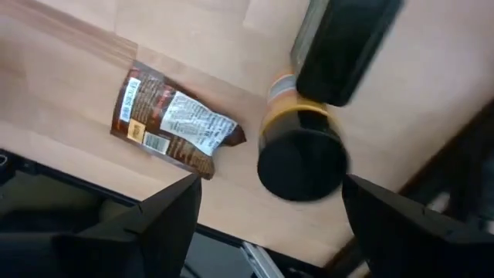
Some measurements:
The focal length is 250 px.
Does the black-capped jar at (x=300, y=157) fail to be farther from the camera than the brown spice packet at (x=177, y=123)? Format: JSON
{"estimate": "yes"}
Which side of the black-capped jar at (x=300, y=157) is the midpoint between the black-capped jar at (x=300, y=157) and the brown spice packet at (x=177, y=123), left or right? Format: JSON
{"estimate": "left"}
Ignoring the half of the frame that the part of the dark flat container at (x=344, y=46) is missing from, which half remains to look at, right or left? Format: JSON
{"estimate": "right"}
